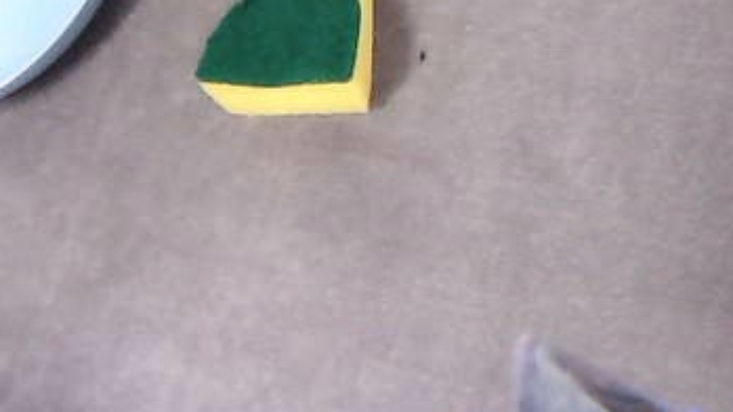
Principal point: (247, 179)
Report x, y, z in cm for the sponge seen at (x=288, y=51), relative to the camera, with axes x right, y down, z forward.
=> (1.5, -4.8, 35.3)
